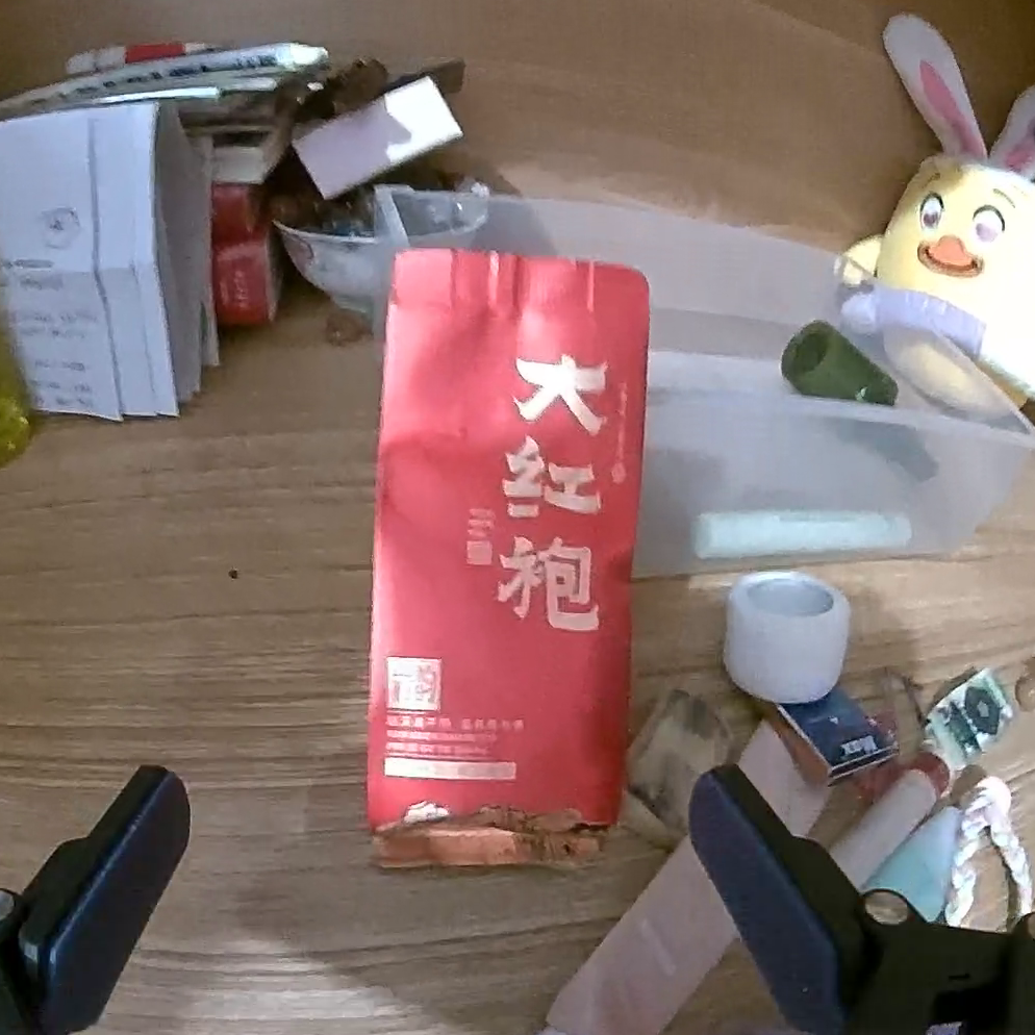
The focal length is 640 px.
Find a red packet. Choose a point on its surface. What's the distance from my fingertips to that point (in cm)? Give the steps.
Where the fingertips would meet: pixel (438, 762), depth ≈ 13.1 cm
Red packet: pixel (512, 365), depth ≈ 12.0 cm
Forward = object depth - fingertip depth = 12.0 - 13.1 = -1.1 cm
Right of the fingertips ≈ 1.5 cm
Down from the fingertips ≈ -8.0 cm
Straight-line distance = sqrt(forward^2 + right^2 + down^2) = sqrt((-1.1)^2 + 1.5^2 + (-8.0)^2) = 8.2 cm
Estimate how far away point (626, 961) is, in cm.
11.3
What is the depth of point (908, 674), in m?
0.184
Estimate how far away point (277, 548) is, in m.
0.201
